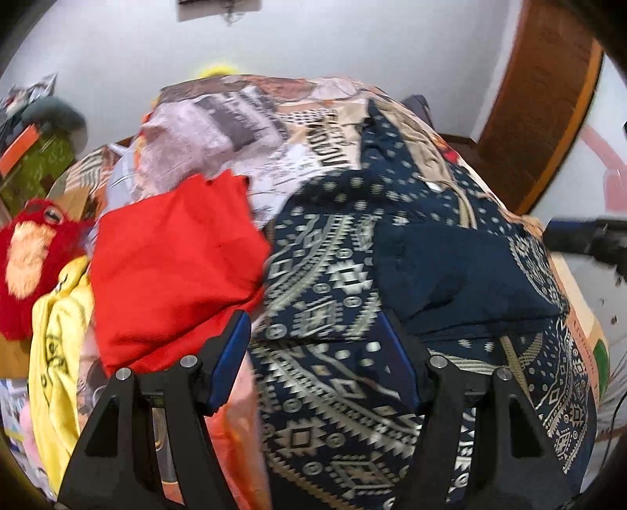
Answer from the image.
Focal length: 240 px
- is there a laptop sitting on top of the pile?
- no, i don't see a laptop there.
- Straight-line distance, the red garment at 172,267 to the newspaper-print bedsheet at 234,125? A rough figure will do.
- roughly 30 cm
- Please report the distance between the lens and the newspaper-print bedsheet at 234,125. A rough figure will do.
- roughly 39 cm
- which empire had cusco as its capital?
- cusco was the capital of the inca empire.
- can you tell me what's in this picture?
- two black grippers with blue-lined fingers are reaching toward a pile of clothes and fabric on a bed, with a fuzzy plush toy off to the left and a pale wall behind.
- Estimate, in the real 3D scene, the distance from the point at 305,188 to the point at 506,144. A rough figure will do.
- roughly 209 cm
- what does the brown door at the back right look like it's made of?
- it looks like it's made of wood.
